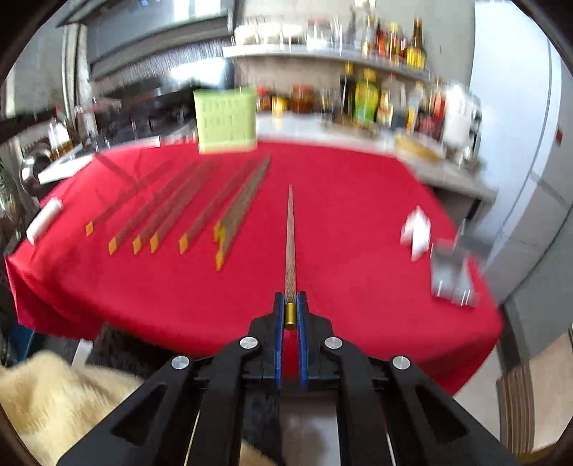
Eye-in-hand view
> Check whether the distance from the camera to the spot at x=150, y=153 is below 26 cm. Write 1 for yes and 0 for no.
0
> The spot at x=269, y=276 or the spot at x=338, y=327: which one is farther away from the camera?
The spot at x=269, y=276.
> Which one is closer up, the spot at x=345, y=415 or the spot at x=362, y=159?
The spot at x=345, y=415.
